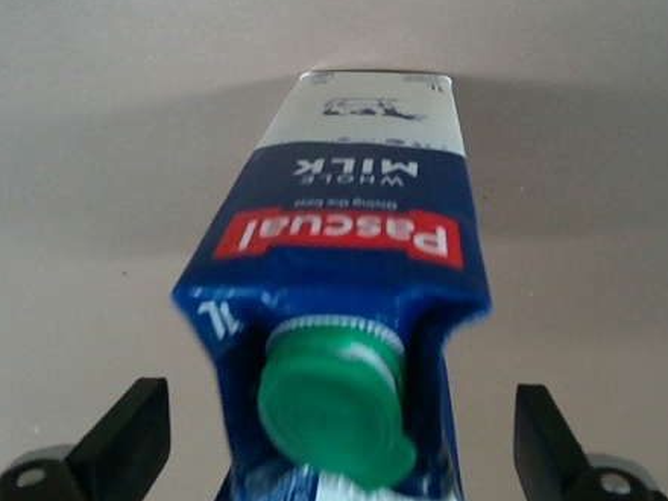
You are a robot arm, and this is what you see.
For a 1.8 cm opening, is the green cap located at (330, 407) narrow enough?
No

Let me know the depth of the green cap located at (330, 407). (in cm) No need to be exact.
Estimated at 12 cm.

